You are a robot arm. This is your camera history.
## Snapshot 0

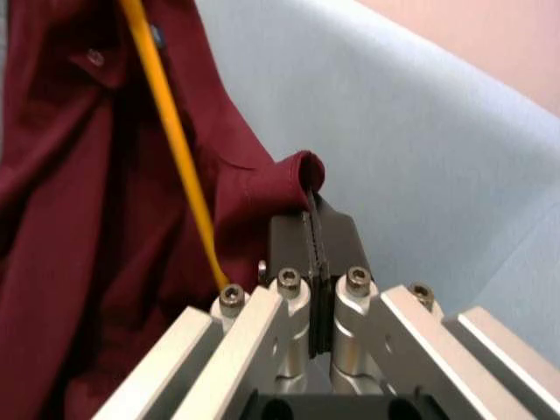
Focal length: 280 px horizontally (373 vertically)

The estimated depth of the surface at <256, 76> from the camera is 60.2 centimeters.
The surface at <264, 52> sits 57.7 centimeters from the camera.
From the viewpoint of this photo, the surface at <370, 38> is 49.0 centimeters away.
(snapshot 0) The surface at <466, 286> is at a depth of 47.8 centimeters.
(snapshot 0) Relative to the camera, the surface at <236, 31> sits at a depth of 59.8 centimeters.
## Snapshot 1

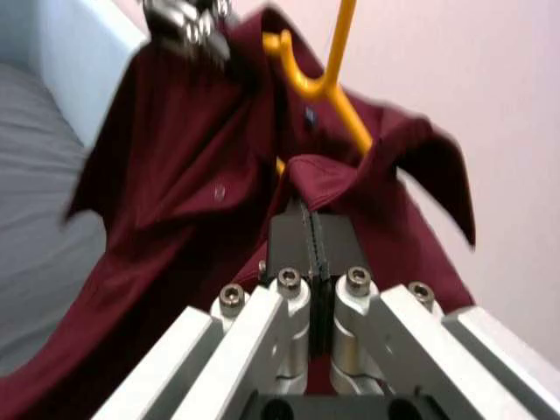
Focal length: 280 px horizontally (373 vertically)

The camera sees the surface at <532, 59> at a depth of 51.9 centimeters.
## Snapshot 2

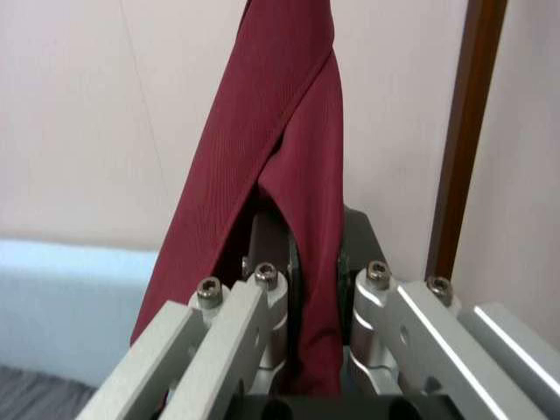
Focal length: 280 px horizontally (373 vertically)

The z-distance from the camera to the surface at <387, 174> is 63.0 centimeters.
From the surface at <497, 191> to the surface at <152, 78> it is 79.1 centimeters.
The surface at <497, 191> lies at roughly 59.1 centimeters from the camera.
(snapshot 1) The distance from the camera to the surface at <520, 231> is 54.9 centimeters.
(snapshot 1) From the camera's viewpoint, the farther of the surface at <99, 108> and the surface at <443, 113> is the surface at <99, 108>.
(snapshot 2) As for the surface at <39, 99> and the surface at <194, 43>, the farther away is the surface at <39, 99>.
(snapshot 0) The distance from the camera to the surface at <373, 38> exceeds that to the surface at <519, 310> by 13.0 centimeters.
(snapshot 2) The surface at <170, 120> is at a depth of 71.7 centimeters.
